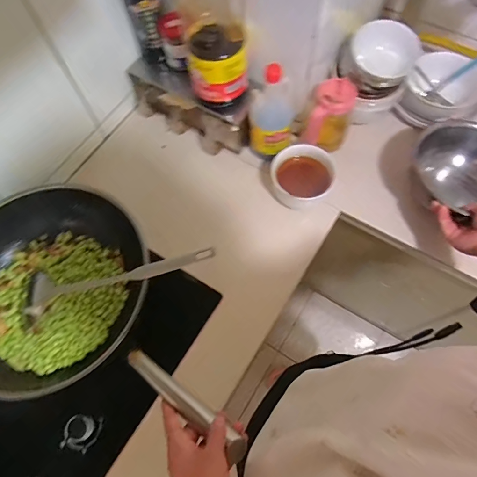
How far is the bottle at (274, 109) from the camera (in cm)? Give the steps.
Edge pixels: (272, 62), (272, 156)
Real span ≈ 18.2 cm
Span in pixels = 156 - 62 = 94 px
Focal length ≈ 370 px
Depth = focal length · real span / span in pixels = 370 · 18.2 / 94 = 71.6 cm
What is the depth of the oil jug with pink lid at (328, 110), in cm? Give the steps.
Edge pixels: (346, 77), (324, 150)
Real span ≈ 15.1 cm
Span in pixels = √((346 - 324)² + (150 - 77)²) = 76 px
Depth = focal length · real span / span in pixels = 370 · 15.1 / 76 = 73.5 cm
